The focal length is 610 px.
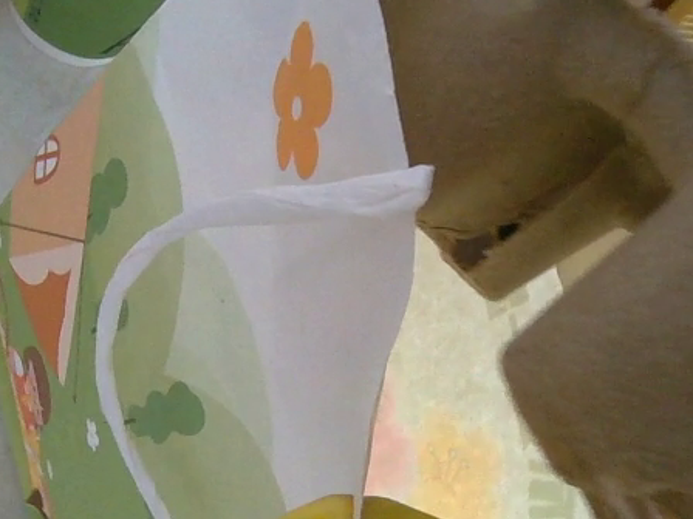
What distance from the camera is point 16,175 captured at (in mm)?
302

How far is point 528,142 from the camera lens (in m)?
0.10

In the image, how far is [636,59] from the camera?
83 mm

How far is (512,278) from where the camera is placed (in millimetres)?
120

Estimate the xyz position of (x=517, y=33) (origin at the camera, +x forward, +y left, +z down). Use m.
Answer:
(0.091, -0.025, -0.033)

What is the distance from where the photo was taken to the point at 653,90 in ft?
0.27

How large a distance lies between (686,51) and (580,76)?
0.53 inches

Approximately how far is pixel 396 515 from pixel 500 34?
7.1 cm

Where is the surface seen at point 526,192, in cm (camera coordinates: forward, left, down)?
(10.7, -3.1, -1.2)

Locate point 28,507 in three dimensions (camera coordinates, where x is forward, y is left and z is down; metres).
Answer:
(0.262, 0.141, 0.110)

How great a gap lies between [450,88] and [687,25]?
0.04 meters

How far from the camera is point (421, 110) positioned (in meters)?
0.10

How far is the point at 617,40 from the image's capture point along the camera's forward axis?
3.31 inches

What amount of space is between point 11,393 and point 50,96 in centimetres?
16.0

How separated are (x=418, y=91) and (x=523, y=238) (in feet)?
0.11

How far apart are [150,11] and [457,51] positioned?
24.5 centimetres

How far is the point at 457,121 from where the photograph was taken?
0.10 meters

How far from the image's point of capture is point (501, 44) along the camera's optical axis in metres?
0.09
